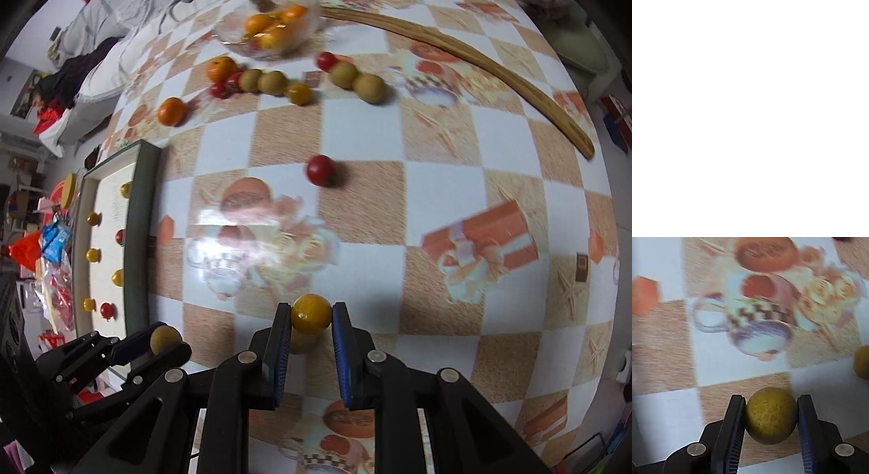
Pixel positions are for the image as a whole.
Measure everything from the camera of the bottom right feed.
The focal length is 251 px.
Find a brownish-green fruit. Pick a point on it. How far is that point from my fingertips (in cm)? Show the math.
Where the fingertips would meet: at (770, 402), depth ≈ 13.1 cm
Brownish-green fruit: at (771, 416), depth ≈ 10.6 cm
Forward = object depth - fingertip depth = 10.6 - 13.1 = -2.5 cm
Right of the fingertips ≈ 0.1 cm
Down from the fingertips ≈ 0.0 cm
Straight-line distance = √(forward² + right² + down²) = √((-2.5)² + 0.1² + 0.0²) = 2.5 cm
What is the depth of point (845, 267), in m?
0.21
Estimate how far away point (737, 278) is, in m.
0.18
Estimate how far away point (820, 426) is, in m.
0.09
